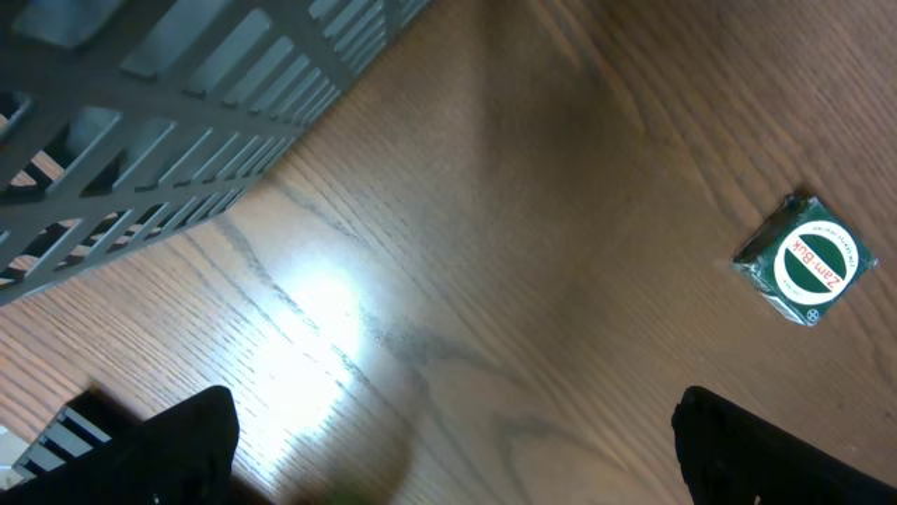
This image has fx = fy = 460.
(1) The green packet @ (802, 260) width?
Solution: 6.7 cm
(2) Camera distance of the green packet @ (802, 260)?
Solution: 30.1 cm
